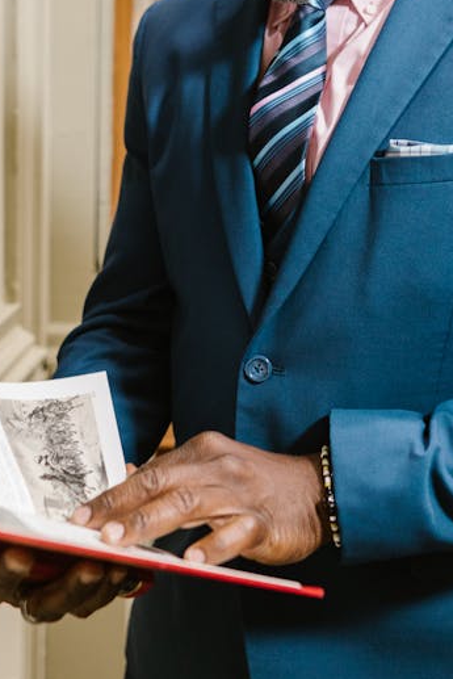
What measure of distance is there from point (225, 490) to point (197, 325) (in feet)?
0.86

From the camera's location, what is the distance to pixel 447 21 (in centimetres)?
102

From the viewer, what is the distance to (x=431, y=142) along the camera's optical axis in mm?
1011

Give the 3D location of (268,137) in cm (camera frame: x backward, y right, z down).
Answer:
(-110, 4, -18)

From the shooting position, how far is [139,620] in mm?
1293

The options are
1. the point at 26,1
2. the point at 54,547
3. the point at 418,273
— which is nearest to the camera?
the point at 54,547

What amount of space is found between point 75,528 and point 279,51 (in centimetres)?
51

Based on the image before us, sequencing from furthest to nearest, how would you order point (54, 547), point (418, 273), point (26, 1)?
point (26, 1) > point (418, 273) > point (54, 547)

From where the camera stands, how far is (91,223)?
6.48 feet

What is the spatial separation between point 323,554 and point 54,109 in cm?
107

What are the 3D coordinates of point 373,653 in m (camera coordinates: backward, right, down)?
(-1.09, 0.13, 0.27)

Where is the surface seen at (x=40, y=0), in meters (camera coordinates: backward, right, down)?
(-1.81, -0.28, -0.51)

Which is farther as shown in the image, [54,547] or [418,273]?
[418,273]

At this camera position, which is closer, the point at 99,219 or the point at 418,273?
the point at 418,273

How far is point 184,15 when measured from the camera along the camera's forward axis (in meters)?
1.25

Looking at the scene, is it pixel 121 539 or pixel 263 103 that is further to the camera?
pixel 263 103

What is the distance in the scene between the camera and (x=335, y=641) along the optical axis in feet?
3.59

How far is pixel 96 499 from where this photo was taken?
3.03ft

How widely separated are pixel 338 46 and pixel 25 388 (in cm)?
42

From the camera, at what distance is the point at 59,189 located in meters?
1.97

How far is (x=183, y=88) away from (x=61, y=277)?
856mm

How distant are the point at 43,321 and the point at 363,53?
0.96 m

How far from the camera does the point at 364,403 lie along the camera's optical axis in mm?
1057
